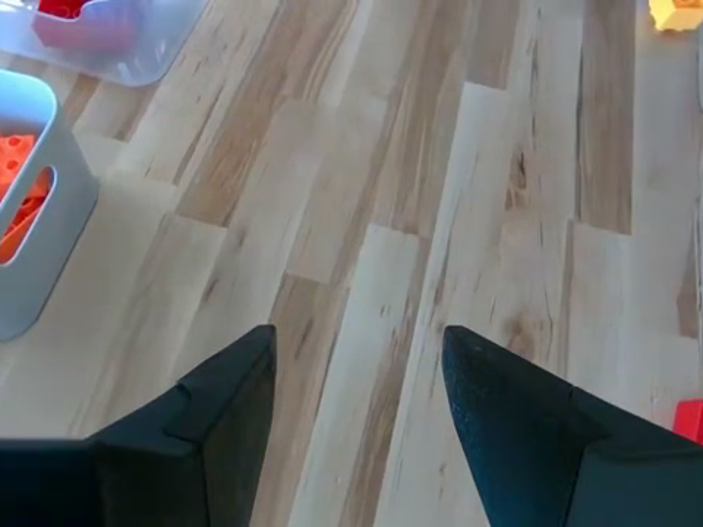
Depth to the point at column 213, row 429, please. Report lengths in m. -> around 0.060 meters
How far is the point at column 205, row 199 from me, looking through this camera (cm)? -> around 31.5 centimeters
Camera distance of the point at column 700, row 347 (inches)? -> around 12.1 inches
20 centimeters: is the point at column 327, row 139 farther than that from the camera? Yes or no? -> yes
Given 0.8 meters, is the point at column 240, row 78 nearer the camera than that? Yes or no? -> yes
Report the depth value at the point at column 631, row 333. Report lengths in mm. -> around 307 millimeters
